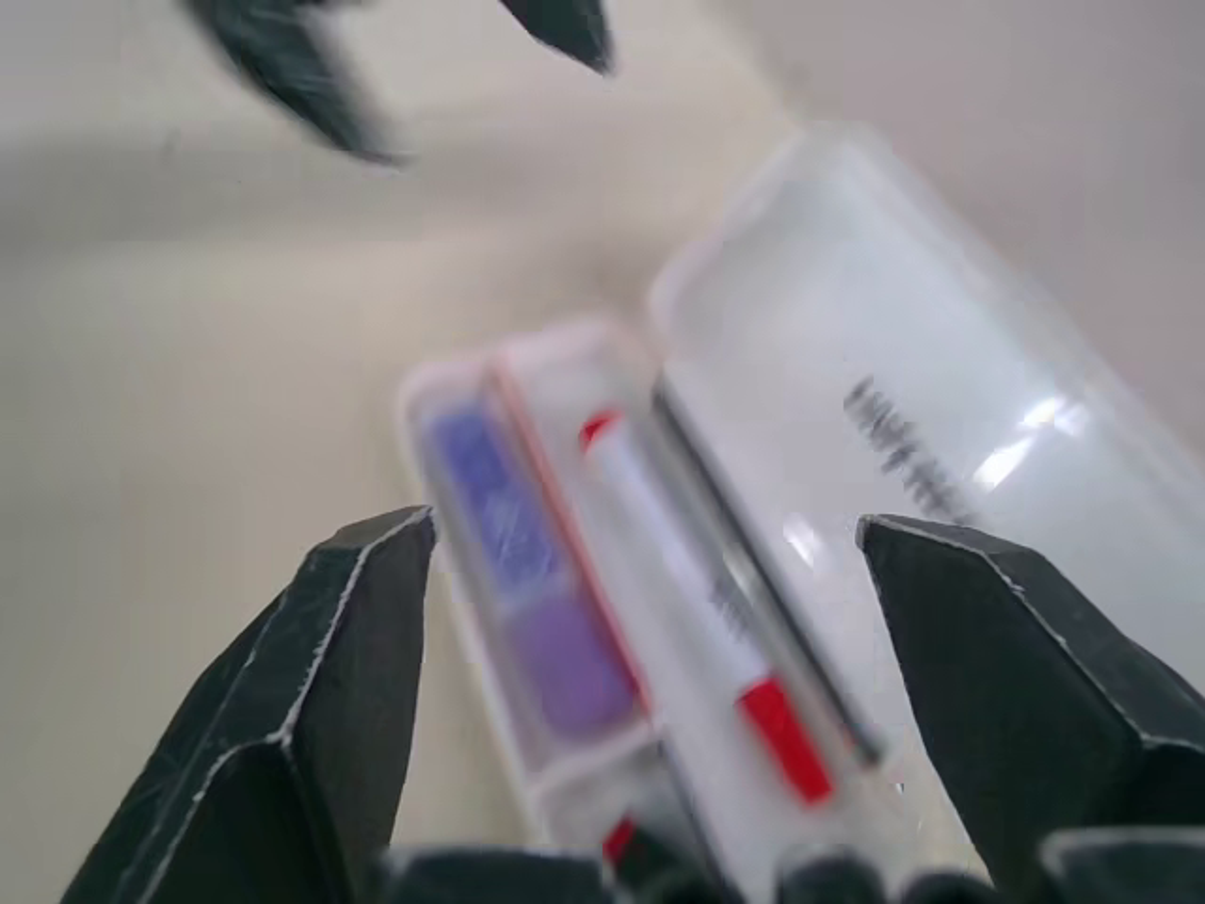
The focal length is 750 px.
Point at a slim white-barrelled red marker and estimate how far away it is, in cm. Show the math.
Position in the image: (612, 451)
Endpoints: (594, 416), (826, 797)
Size in pixels = sqrt((826 - 594)^2 + (797 - 416)^2) = 446 px
True size ≈ 13.4 cm
Distance from the camera = focal length * true size / size in pixels = 750 * 13.4 / 446 = 22.5 cm
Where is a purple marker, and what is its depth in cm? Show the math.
Position in the image: (567, 654)
Endpoints: (489, 587), (565, 550)
Size in pixels = sqrt((565 - 489)^2 + (587 - 550)^2) = 85 px
True size ≈ 2.5 cm
Distance from the camera = focal length * true size / size in pixels = 750 * 2.5 / 85 = 22.1 cm
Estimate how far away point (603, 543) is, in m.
0.235
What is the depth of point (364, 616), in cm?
7.3
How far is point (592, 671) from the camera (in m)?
0.208
